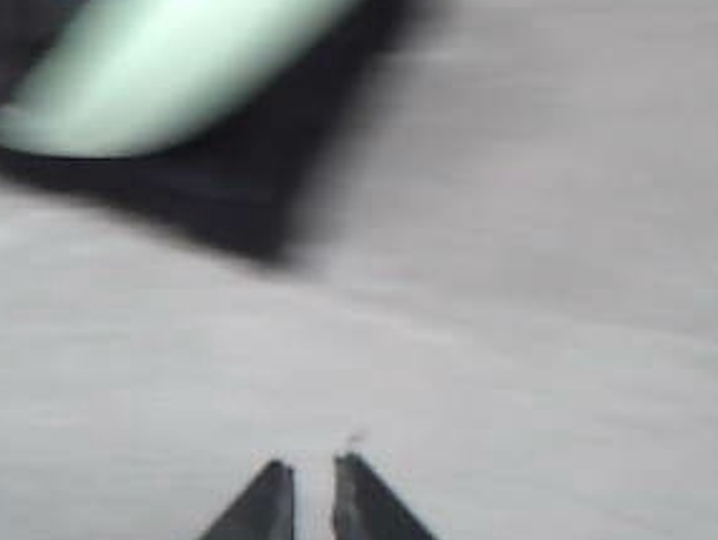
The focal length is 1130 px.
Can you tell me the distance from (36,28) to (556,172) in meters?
0.155

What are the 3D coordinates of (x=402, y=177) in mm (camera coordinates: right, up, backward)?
(13, 27, -333)

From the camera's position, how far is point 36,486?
26.1 cm

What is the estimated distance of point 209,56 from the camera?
21.8 centimetres

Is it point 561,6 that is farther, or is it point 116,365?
point 561,6

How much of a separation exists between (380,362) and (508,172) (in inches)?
3.19

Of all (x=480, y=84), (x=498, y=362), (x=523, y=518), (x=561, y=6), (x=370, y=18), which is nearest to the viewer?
(x=523, y=518)

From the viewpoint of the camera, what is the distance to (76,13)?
307 mm

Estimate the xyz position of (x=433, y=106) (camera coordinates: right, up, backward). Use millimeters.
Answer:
(23, 51, -354)

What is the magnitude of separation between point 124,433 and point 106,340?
0.028 m

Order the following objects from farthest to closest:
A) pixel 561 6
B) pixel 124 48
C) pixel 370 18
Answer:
pixel 561 6 > pixel 370 18 > pixel 124 48

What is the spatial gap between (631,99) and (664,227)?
5.5cm

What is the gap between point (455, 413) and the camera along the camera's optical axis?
283 mm

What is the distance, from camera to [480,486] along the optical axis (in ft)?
0.889

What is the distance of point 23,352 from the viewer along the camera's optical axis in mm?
283

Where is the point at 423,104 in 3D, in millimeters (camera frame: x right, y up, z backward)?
(20, 52, -354)

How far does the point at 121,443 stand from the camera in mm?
270

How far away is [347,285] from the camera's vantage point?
0.306 meters

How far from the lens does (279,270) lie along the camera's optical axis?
0.307m

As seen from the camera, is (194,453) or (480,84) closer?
(194,453)

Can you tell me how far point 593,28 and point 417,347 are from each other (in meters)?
0.150

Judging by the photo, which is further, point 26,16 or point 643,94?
point 643,94

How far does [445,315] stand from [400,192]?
0.149 feet
